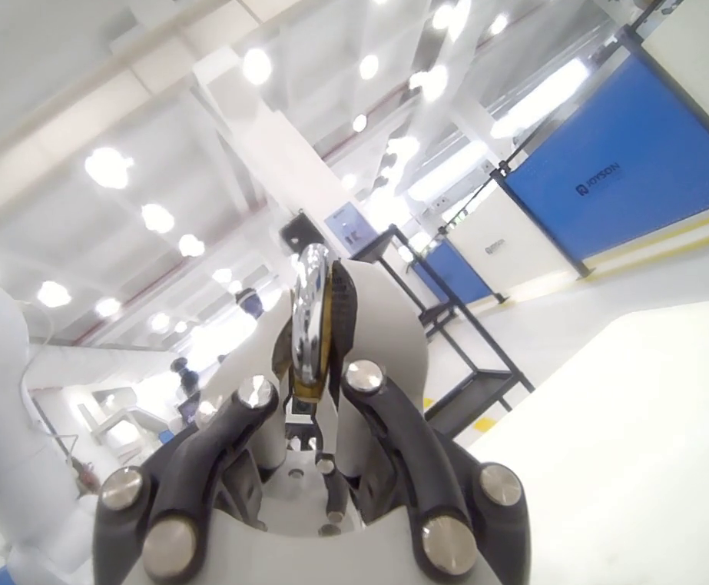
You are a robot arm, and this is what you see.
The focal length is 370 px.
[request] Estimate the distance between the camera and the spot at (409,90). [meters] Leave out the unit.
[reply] 5.34
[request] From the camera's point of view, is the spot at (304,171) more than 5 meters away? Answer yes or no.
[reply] no
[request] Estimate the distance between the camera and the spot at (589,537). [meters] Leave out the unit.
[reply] 0.32
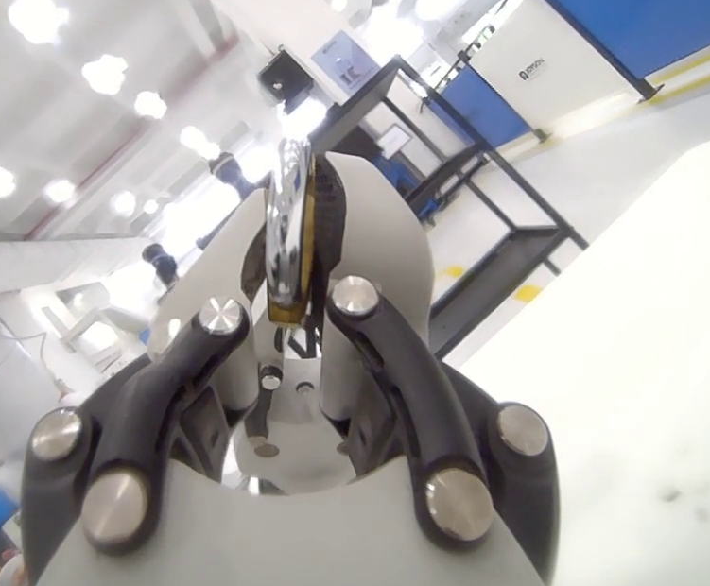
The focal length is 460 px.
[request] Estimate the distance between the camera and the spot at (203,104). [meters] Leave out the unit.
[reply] 5.13
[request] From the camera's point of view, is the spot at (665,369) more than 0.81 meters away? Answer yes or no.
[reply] no
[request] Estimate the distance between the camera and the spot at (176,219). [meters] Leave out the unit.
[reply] 5.77
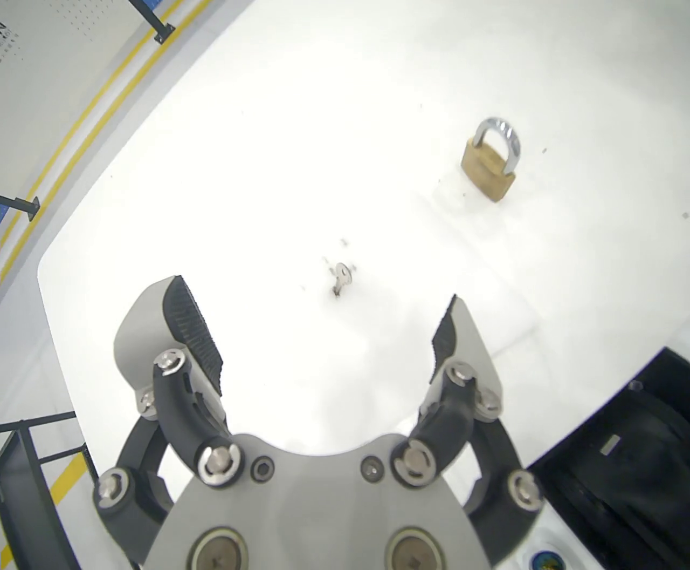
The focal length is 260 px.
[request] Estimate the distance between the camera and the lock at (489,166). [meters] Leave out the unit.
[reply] 0.18
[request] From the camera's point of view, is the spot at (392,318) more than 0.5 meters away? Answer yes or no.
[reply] no
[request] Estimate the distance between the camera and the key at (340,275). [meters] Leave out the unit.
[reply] 0.23
